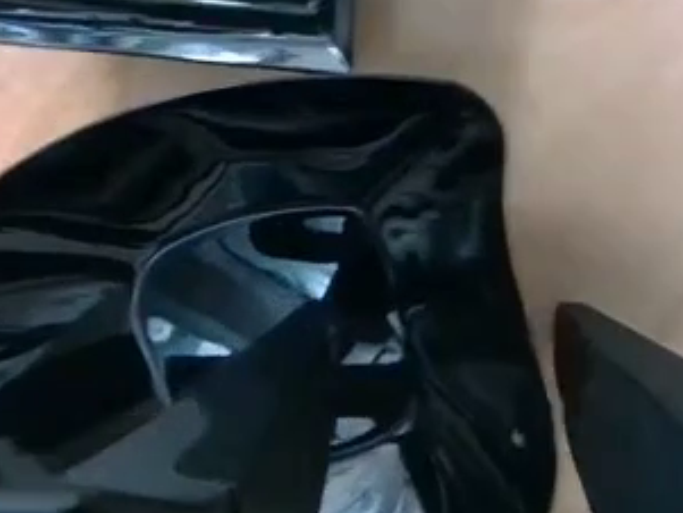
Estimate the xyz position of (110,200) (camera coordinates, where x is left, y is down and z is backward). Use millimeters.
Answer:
(31, -8, -100)

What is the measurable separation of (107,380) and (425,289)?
0.047 m

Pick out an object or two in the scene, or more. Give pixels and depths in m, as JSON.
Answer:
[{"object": "rounded plate", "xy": [225, 298], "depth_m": 0.103}]

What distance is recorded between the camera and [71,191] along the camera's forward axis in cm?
10.0

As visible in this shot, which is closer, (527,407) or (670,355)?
(670,355)

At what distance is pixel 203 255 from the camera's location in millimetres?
101

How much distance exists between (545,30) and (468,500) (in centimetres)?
6.8

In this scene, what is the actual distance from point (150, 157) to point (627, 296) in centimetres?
7.1

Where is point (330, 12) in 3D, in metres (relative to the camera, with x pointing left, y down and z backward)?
(0.001, -0.032, -0.094)

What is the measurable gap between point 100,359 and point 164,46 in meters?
0.045

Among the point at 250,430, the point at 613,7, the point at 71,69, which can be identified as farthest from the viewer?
the point at 71,69

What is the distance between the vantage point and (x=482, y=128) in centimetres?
9.9

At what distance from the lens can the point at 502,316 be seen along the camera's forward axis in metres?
0.103

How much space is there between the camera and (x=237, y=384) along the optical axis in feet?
0.255

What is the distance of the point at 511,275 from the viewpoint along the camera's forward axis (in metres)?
0.104

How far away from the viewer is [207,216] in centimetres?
10.0

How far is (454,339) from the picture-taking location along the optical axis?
102 mm

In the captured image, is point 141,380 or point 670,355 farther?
point 141,380
